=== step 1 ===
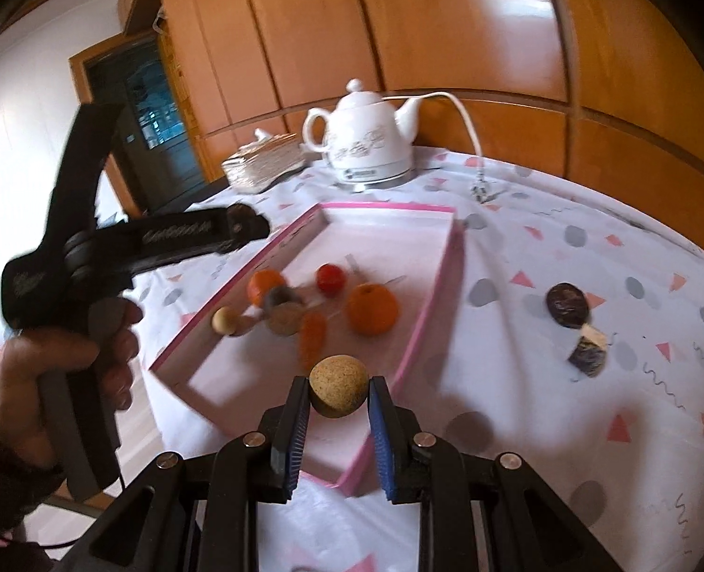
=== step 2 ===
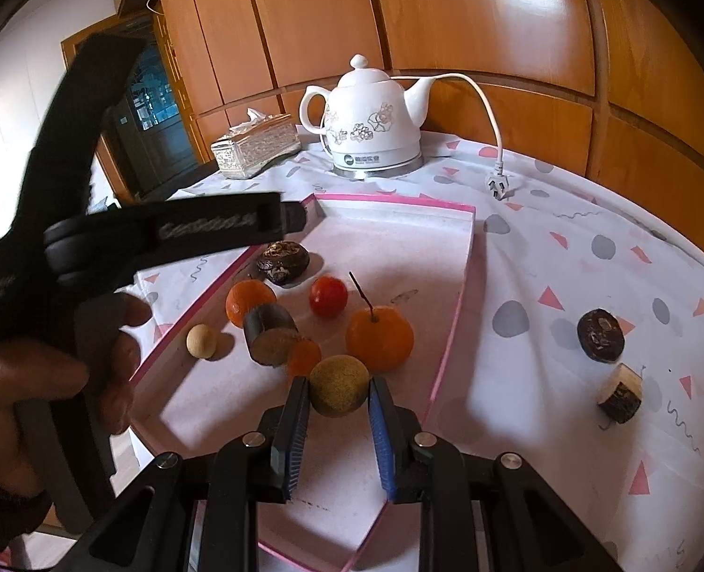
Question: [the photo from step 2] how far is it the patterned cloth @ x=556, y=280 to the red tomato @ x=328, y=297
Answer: Roughly 20.6 cm.

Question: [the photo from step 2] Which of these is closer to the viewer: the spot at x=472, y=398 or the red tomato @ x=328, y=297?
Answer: The spot at x=472, y=398, by the look of it.

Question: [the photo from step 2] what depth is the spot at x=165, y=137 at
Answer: The spot at x=165, y=137 sits about 314.3 cm away.

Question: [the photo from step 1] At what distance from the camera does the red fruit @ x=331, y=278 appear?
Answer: The camera is 25.9 cm from the red fruit @ x=331, y=278.

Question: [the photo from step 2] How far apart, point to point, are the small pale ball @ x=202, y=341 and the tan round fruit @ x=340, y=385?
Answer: Looks like 13.3 cm.

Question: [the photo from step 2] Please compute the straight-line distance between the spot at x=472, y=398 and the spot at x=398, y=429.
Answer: About 9.3 cm, straight-line.

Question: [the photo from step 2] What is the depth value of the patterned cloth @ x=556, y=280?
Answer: 21.8 cm or so.

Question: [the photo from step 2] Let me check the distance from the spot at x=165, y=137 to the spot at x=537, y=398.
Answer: The distance is about 466.5 cm.

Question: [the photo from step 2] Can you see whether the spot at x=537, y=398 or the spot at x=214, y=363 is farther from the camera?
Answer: The spot at x=214, y=363 lies farther out.

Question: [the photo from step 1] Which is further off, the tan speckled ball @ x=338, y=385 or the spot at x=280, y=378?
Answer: Farther: the spot at x=280, y=378

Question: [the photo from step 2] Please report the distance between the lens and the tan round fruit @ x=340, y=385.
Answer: 11.1 cm, roughly.

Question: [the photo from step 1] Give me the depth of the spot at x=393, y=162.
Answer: It's about 45.4 cm away.

